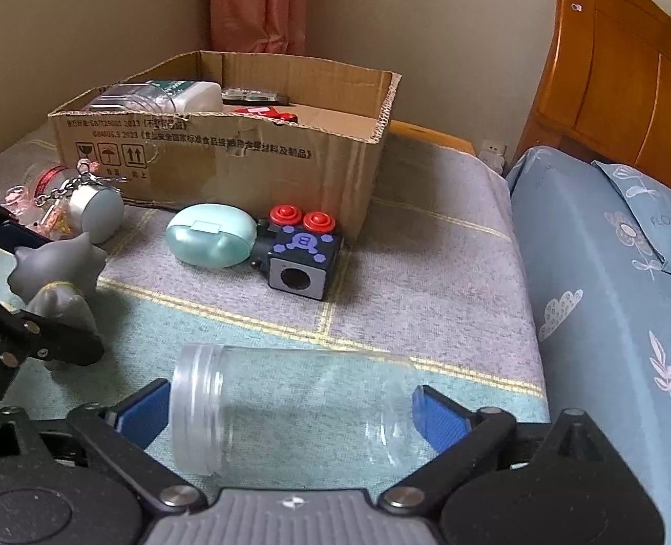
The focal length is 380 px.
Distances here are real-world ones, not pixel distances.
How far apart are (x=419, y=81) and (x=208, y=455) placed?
1.21 m

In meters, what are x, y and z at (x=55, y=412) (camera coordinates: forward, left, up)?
(0.139, 0.135, -0.067)

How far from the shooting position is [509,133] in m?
1.11

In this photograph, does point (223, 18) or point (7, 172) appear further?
point (223, 18)

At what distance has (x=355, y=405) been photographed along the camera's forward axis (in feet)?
0.57

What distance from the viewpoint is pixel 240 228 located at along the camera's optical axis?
0.23 metres

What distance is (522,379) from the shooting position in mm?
202

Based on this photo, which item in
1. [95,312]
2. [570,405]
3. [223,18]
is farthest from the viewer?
[223,18]

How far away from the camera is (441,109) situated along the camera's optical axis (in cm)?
111.6

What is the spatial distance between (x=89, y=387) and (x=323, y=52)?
1.18m

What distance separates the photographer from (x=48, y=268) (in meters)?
0.16

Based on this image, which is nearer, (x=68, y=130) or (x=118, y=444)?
(x=118, y=444)

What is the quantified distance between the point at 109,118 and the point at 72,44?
42.3 cm

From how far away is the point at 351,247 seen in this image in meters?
0.26

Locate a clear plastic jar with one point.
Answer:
(296, 407)

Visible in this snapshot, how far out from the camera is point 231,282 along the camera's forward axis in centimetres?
22.2

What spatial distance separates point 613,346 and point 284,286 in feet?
1.60

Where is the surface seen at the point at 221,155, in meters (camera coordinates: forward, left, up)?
(0.225, 0.070, 0.074)
